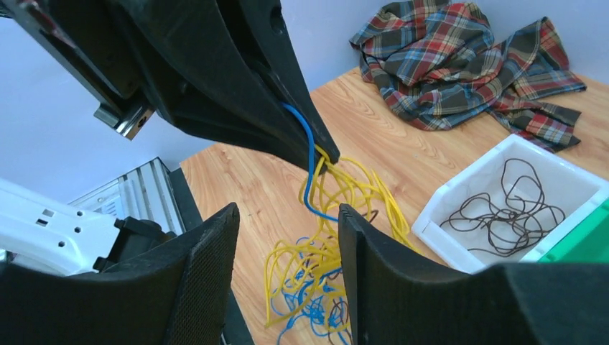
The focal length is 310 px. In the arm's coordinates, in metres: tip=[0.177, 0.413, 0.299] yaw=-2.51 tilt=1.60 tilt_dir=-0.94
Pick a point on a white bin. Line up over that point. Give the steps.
White bin: pixel (576, 190)
Going straight down, the gripper lands at: (289, 211)
Error right in the image ≈ 0.287 m
Error up in the image ≈ 0.140 m
Image right, in the arm's axes = (cos(yaw), sin(yaw)) = (cos(-2.51), sin(-2.51)) = (-0.807, -0.590)
Image up, in the arm's axes = (-sin(yaw), cos(yaw)) = (0.590, -0.807)
Move = error right × image right + error up × image up = 0.287 × (-0.807, -0.590) + 0.140 × (0.590, -0.807) = (-0.149, -0.282) m
Target = tip + move = (0.177, 0.413) + (-0.149, -0.282) = (0.028, 0.131) m
Length of the move = √((-0.149)² + (-0.282)²) = 0.319 m
Lined up already (within 0.02 m)? 0.319 ≥ 0.02, so no
